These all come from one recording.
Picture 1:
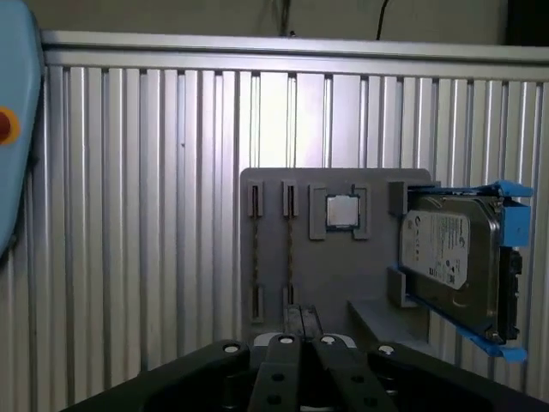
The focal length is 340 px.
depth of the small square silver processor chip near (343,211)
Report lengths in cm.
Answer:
around 35.3 cm
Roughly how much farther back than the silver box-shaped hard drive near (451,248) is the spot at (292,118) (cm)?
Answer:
around 9.7 cm
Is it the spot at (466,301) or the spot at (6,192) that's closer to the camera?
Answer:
the spot at (466,301)
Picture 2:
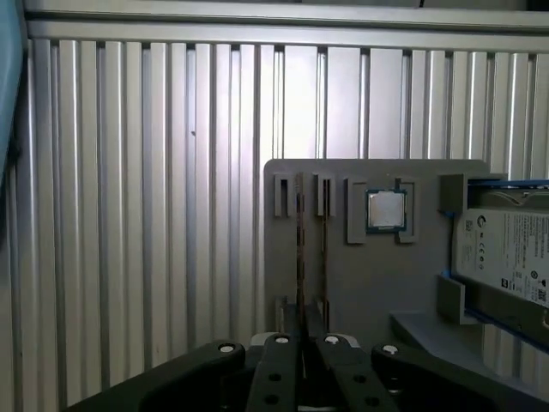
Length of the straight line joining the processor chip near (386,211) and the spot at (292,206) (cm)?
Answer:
around 8.2 cm
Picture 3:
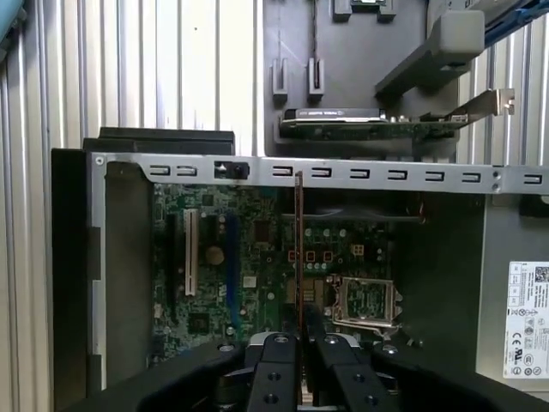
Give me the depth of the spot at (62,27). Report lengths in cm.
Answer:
around 34.6 cm
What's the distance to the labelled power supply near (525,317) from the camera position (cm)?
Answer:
around 21.9 cm
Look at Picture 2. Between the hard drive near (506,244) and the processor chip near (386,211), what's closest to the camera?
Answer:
the hard drive
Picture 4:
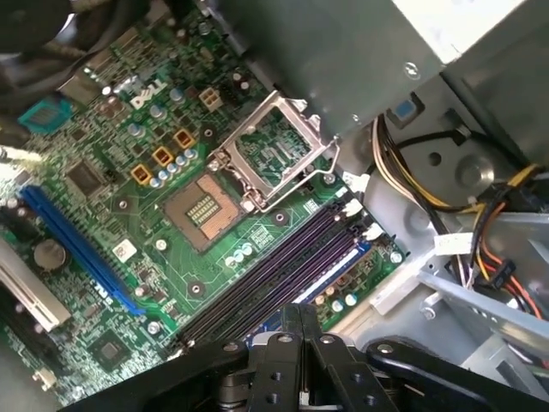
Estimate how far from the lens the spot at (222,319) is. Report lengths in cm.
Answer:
around 22.6 cm
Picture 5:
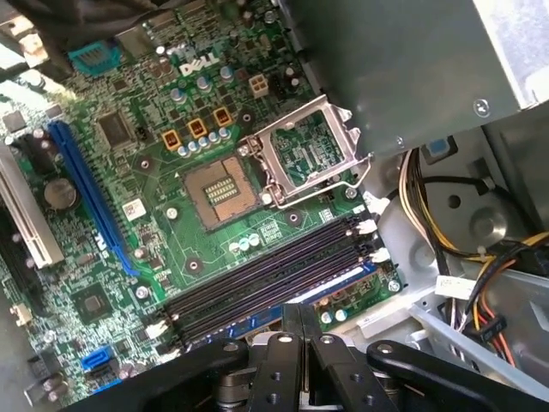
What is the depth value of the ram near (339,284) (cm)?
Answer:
around 20.2 cm
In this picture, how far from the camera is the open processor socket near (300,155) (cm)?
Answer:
around 23.2 cm
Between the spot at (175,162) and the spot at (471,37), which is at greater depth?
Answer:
the spot at (175,162)
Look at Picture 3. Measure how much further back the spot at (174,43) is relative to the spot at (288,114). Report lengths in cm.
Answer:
around 6.5 cm
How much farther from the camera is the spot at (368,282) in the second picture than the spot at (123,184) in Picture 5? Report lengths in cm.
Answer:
8.4 cm
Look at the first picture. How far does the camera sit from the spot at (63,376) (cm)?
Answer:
around 37.0 cm
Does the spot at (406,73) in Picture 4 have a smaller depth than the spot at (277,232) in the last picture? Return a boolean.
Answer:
true
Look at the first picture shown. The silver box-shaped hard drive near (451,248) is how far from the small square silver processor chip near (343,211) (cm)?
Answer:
around 11.3 cm
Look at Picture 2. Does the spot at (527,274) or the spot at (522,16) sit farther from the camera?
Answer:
the spot at (522,16)
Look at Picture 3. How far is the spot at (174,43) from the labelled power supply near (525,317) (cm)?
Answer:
around 38.6 cm
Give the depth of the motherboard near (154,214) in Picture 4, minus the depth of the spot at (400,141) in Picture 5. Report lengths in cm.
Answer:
6.0 cm
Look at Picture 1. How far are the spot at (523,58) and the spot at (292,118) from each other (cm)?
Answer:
around 26.3 cm
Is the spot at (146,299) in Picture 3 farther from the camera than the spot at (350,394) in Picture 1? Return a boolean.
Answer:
true
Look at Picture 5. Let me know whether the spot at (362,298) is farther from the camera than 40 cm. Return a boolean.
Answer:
false
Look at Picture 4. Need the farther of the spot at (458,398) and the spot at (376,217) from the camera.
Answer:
the spot at (376,217)
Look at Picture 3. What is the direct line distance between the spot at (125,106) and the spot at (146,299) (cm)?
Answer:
around 20.1 cm
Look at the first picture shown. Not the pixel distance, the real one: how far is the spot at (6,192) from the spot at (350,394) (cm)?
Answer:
around 38.1 cm
